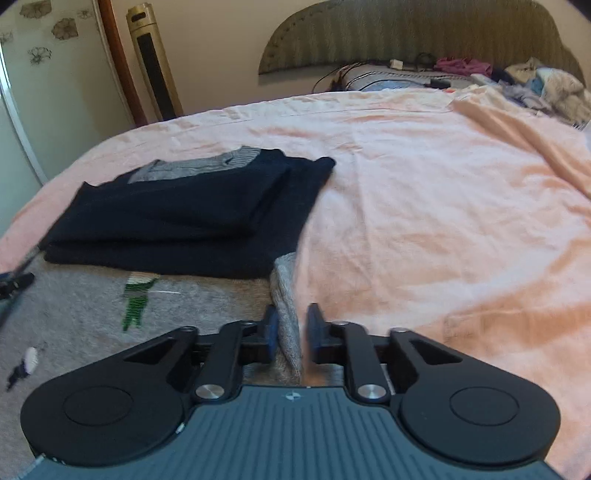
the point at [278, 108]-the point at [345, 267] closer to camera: point at [345, 267]
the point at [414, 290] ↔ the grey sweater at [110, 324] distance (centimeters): 21.3
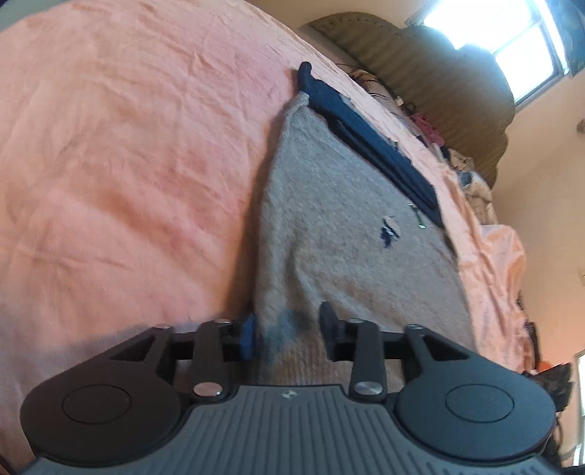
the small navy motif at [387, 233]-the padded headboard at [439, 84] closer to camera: small navy motif
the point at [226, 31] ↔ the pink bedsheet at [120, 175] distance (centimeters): 35.0
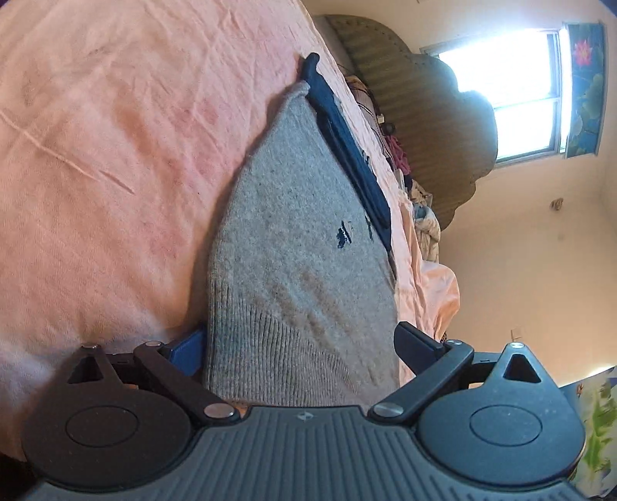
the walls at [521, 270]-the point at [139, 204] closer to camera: point at [139, 204]
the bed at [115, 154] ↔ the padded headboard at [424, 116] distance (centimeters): 182.9
